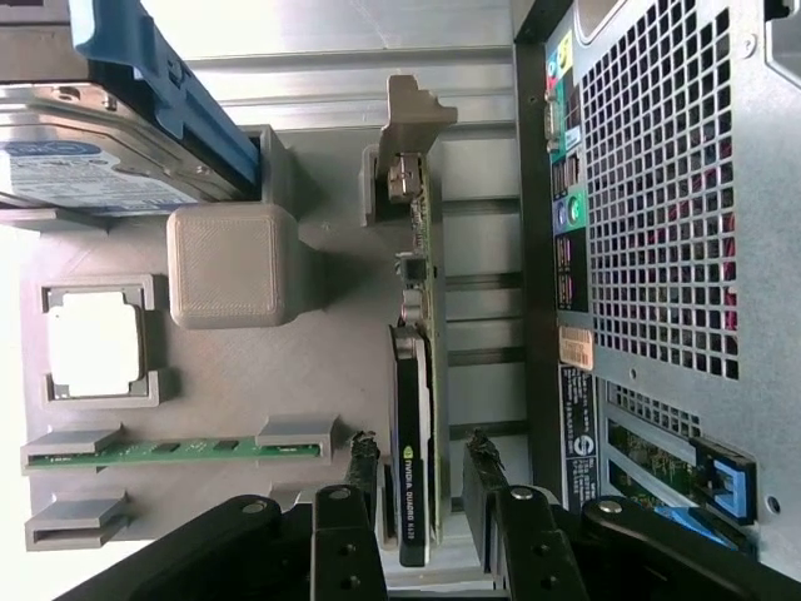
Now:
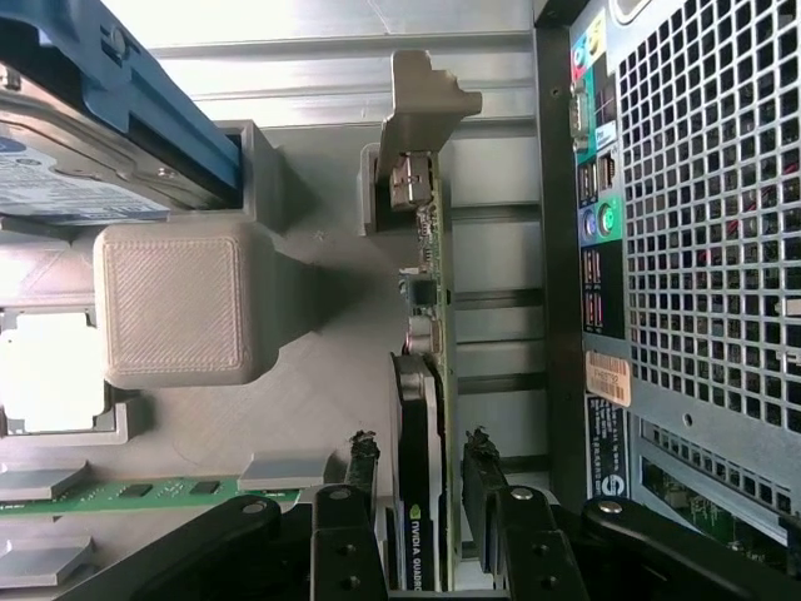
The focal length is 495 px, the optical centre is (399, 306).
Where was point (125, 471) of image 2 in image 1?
[156, 432]
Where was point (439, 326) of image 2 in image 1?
[428, 296]
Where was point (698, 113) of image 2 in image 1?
[638, 120]
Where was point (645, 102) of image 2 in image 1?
[601, 110]
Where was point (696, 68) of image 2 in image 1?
[636, 83]
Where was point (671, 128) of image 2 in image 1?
[619, 133]
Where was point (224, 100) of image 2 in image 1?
[242, 106]
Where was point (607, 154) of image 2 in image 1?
[574, 154]
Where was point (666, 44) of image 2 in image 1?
[615, 63]
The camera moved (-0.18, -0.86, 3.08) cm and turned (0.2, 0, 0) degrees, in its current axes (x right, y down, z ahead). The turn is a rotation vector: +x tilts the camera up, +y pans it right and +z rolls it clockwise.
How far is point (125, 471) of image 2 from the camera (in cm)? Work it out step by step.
Match in image 1: (156, 432)
Lens distortion: small
With the camera's turn undone = (156, 432) rotated by (-0.2, 0, 0) degrees = (156, 434)
Parallax in y = 434 - 471 = -37 px
Pixels from centre = 434 - 306 = 128 px
Depth = (focal length × move down - pixels from centre × move ahead) / parallax = (495 × (-0.86) - 128 × 3.08) / (-37) = (-425.7 - 394.24) / (-37) = -819.94 / (-37) = 22.2 cm
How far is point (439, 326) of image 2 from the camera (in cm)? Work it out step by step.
Match in image 1: (428, 296)
Lens distortion: small
With the camera's turn undone = (428, 296) rotated by (-0.2, 0, 0) degrees = (428, 298)
Parallax in y = 298 - 326 = -28 px
Pixels from centre = 298 - 306 = -8 px
Depth = (focal length × move down - pixels from centre × move ahead) / parallax = (495 × (-0.86) - (-8) × 3.08) / (-28) = (-425.7 - (-24.64)) / (-28) = -401.06 / (-28) = 14.3 cm
